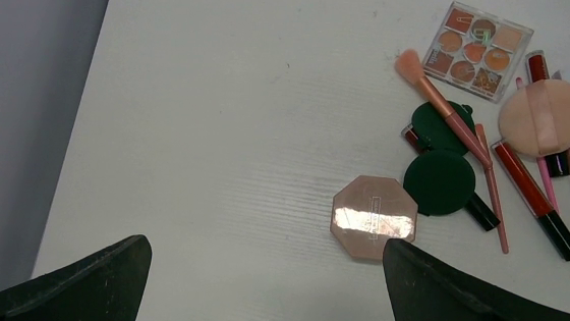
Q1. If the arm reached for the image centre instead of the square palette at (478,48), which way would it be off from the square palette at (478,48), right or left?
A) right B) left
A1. B

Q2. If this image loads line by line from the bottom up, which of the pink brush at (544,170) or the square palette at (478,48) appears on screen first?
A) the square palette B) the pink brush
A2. B

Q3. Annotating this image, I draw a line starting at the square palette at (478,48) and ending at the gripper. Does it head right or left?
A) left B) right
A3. A

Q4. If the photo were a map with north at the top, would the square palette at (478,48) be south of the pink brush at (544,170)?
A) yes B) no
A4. B

